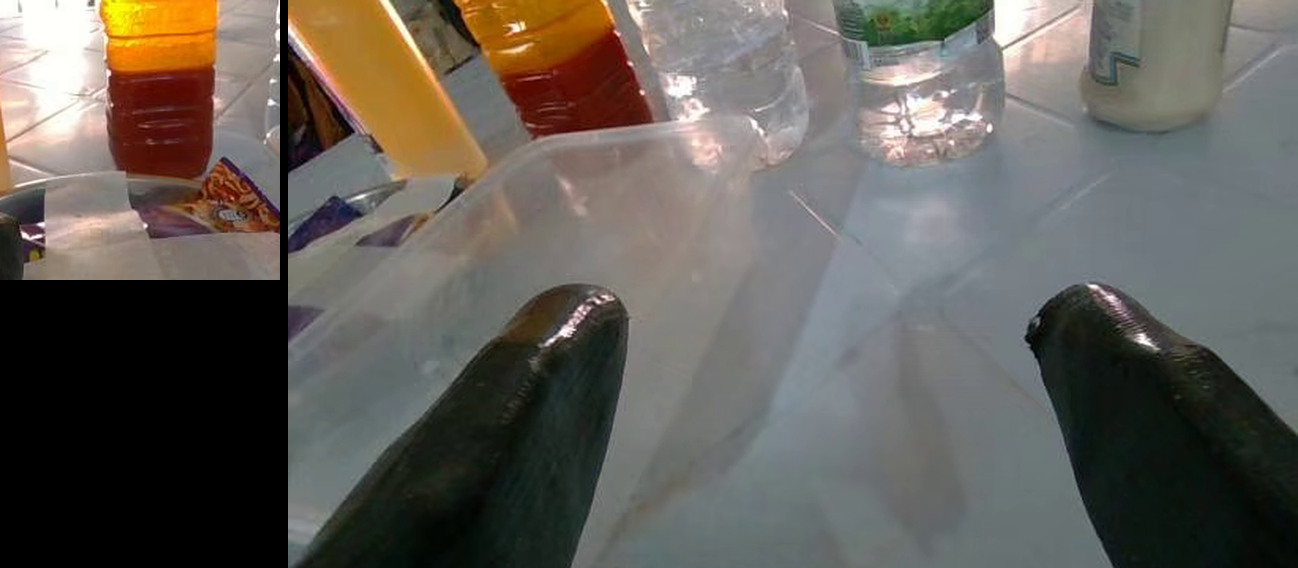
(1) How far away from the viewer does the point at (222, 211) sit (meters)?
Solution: 0.205 meters
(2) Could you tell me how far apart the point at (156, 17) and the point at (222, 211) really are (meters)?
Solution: 0.106 meters
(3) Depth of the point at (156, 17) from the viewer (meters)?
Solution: 0.268 meters
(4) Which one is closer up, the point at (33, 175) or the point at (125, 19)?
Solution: the point at (125, 19)
